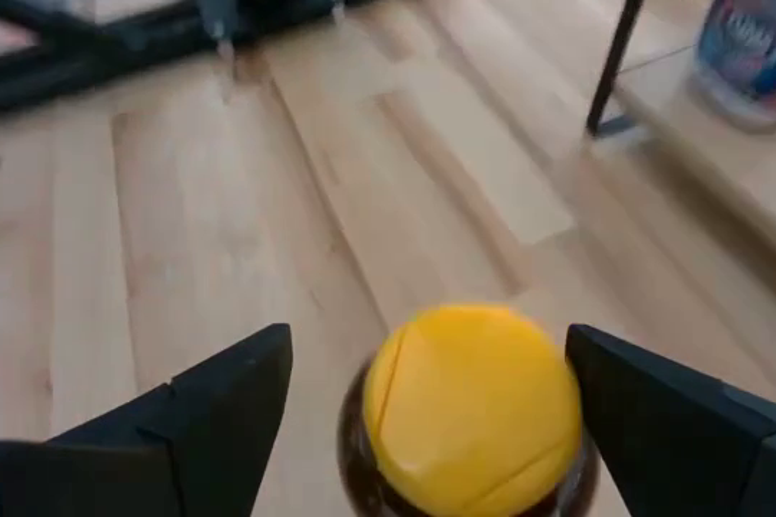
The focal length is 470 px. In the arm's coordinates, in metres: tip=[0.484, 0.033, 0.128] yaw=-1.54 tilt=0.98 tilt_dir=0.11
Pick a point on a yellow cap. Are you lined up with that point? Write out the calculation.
Yellow cap: at (473, 405)
Spot straight below the gripper: (434, 340)
Gap right in the picture ≈ 0.007 m
Gap up in the picture ≈ -0.017 m
Picture right, in the arm's axes = (cos(yaw), sin(yaw)) = (cos(-1.54), sin(-1.54)) = (0.031, -1.000)
Picture up, in the arm's axes = (-sin(yaw), cos(yaw)) = (1.000, 0.031)
Move = gap right × picture right + gap up × picture up = 0.007 × (0.031, -1.000) + (-0.017) × (1.000, 0.031) = (-0.017, -0.008) m
Goal = tip + move = (0.484, 0.033) + (-0.017, -0.008) = (0.467, 0.025) m
Length of the move = √((-0.017)² + (-0.008)²) = 0.019 m
Lined up (within 0.02 m)? 0.019 < 0.02, so yes
